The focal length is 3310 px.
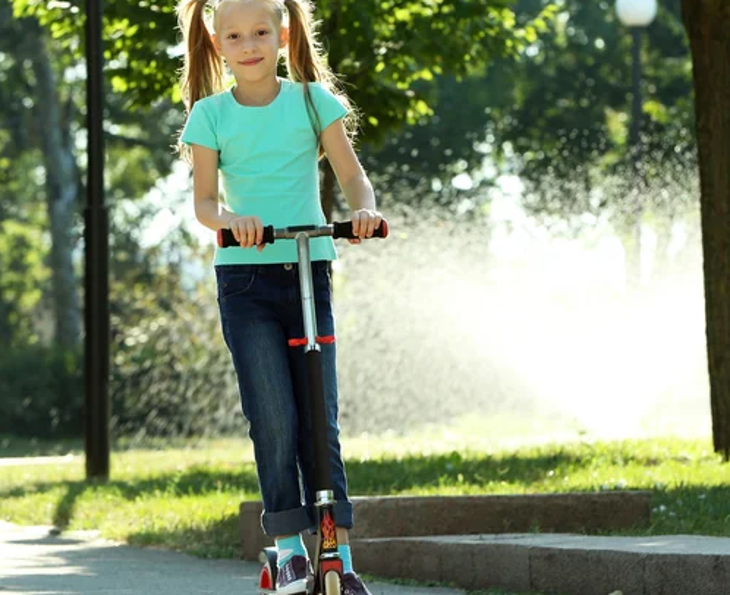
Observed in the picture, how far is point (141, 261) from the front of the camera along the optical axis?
72.2m

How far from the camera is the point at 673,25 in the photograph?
239ft

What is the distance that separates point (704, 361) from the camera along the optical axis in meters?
33.4

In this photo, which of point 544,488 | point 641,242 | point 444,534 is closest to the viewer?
point 444,534

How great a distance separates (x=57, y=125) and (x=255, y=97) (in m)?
54.5

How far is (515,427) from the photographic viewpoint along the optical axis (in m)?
32.8

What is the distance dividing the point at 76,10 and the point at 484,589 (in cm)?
1519

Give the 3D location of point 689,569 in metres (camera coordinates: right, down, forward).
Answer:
(1.10, 0.92, 11.18)

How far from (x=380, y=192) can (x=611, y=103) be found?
20.2 m

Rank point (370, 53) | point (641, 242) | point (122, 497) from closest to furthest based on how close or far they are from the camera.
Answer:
point (122, 497)
point (370, 53)
point (641, 242)

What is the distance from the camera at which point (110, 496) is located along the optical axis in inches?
867

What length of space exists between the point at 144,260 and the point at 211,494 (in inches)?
1920

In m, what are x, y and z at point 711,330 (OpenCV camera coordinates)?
(2.20, 0.21, 21.02)

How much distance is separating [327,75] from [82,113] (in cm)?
6691

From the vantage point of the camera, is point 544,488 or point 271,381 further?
point 544,488

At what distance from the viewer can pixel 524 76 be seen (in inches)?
2943

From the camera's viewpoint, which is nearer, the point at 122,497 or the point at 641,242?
the point at 122,497

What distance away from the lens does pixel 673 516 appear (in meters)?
15.5

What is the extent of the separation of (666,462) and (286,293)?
11066mm

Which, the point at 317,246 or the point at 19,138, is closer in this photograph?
the point at 317,246

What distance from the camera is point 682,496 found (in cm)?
1682

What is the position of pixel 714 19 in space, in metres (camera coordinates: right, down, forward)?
(2.26, -1.80, 21.41)

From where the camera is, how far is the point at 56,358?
52094 mm
